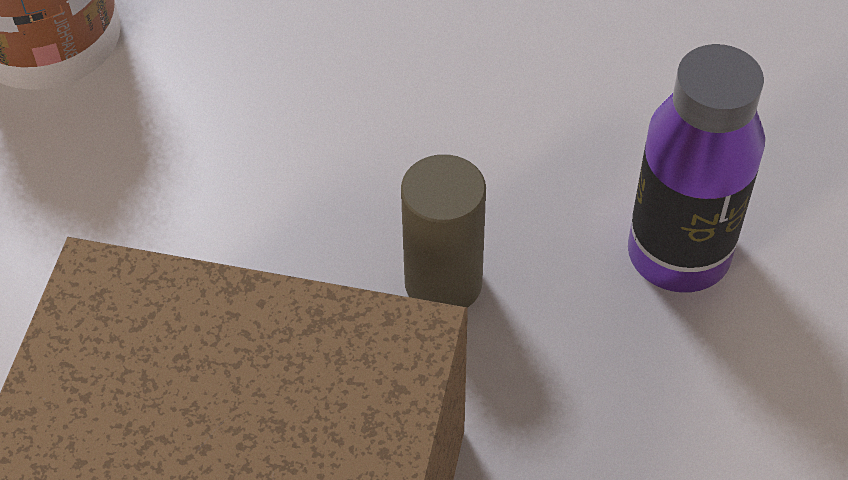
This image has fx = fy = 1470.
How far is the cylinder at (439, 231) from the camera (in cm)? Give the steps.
True size ~ 3.1 cm
Opposite edges: (402, 231), (484, 231)
Apparent size = 484 - 402 = 82 px
Depth = focal length * true size / apparent size = 1470 * 3.1 / 82 = 55.6 cm
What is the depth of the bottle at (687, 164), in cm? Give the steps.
True size ~ 4.2 cm
Opposite edges: (643, 154), (754, 181)
Apparent size = sqrt((754 - 643)**2 + (181 - 154)**2) = 114 px
Depth = focal length * true size / apparent size = 1470 * 4.2 / 114 = 54.2 cm
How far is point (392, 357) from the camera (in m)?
0.470
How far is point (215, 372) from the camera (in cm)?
46.8
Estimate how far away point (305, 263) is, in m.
0.598
